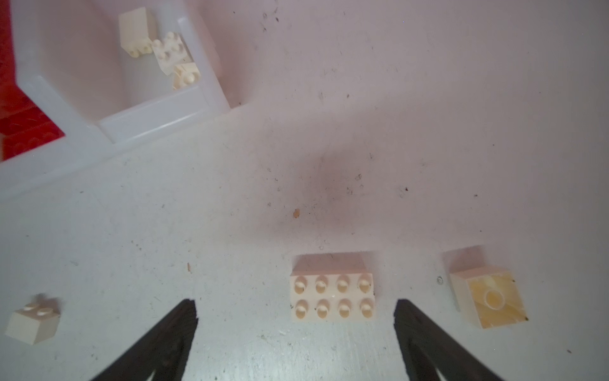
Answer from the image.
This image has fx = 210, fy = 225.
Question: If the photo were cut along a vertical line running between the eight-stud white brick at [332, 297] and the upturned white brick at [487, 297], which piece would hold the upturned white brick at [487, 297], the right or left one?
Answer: right

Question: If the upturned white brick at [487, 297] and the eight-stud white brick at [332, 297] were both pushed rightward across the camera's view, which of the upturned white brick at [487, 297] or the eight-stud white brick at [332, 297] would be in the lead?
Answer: the upturned white brick

